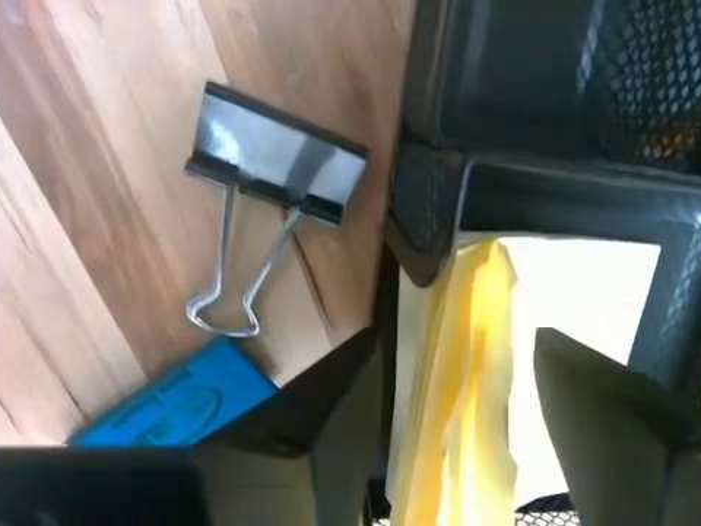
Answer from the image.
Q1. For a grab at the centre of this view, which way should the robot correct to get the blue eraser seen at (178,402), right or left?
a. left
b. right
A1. a

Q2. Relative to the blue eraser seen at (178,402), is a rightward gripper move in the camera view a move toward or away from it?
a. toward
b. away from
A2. b

